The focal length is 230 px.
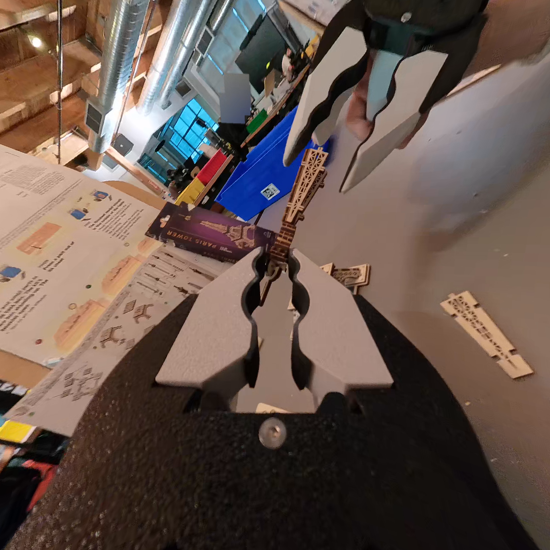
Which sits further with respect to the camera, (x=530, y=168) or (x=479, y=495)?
(x=530, y=168)

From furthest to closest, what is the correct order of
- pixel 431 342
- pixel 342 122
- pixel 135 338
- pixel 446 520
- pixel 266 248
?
pixel 342 122
pixel 266 248
pixel 135 338
pixel 431 342
pixel 446 520

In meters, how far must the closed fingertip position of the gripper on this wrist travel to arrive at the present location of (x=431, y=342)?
0.13

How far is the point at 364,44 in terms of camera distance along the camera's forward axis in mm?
160

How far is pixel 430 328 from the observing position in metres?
0.17

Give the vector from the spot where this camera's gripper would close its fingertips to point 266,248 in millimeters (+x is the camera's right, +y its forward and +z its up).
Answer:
(-15, 264, 34)

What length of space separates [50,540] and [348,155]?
1.729 ft

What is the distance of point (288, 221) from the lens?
5.75 inches

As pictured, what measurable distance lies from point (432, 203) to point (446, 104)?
198 millimetres

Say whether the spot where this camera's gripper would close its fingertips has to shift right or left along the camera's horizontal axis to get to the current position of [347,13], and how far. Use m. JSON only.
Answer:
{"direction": "right", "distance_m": 0.052}

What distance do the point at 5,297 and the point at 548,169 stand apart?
596 millimetres

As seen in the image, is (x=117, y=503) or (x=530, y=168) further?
(x=530, y=168)

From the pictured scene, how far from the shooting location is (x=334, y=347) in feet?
0.24

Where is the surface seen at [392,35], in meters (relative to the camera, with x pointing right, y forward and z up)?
(0.081, 0.160, 0.167)

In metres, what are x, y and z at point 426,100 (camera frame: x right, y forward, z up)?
(0.095, 0.145, 0.110)

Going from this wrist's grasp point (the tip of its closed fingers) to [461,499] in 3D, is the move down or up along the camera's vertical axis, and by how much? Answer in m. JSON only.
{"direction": "down", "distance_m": 0.055}

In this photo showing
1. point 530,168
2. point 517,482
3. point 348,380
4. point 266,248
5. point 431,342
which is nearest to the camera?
point 348,380

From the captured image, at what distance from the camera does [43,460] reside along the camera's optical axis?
47.69 inches

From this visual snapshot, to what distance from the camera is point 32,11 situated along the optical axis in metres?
2.56

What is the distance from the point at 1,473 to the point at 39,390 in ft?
6.55

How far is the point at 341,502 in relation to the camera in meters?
0.04

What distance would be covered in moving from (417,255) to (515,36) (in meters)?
0.18

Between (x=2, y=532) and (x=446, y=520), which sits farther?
(x=2, y=532)

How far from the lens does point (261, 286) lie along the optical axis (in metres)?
0.38

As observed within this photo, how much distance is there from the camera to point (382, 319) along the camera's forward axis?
0.278ft

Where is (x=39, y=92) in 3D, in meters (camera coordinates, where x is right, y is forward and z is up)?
(-3.531, 3.458, 2.741)

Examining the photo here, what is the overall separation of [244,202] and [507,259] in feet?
1.77
